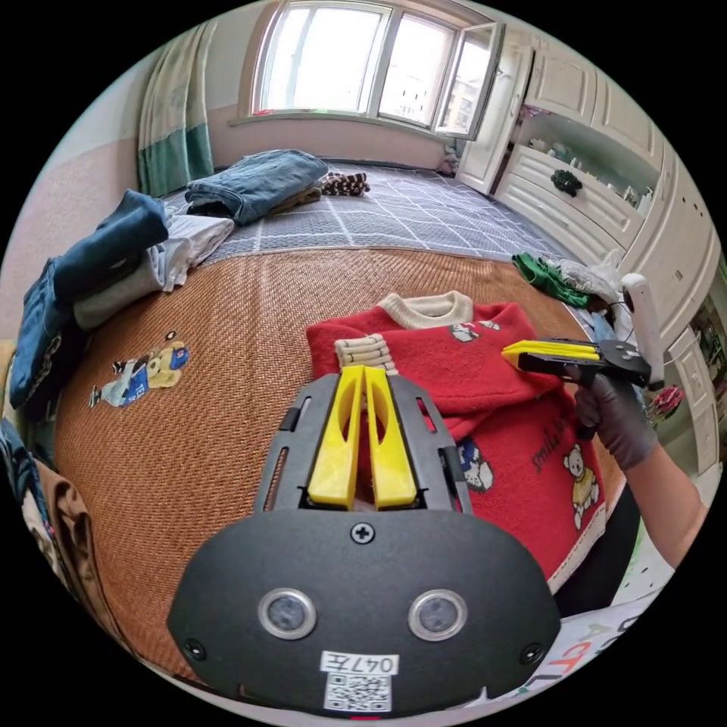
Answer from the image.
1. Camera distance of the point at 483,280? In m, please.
0.545 meters
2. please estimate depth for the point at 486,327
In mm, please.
321 millimeters
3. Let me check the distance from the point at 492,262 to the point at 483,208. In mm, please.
1173 millimeters
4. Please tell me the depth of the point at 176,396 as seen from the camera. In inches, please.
8.9 inches
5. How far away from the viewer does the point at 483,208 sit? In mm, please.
1254 millimeters
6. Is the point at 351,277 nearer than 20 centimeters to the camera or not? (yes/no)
No
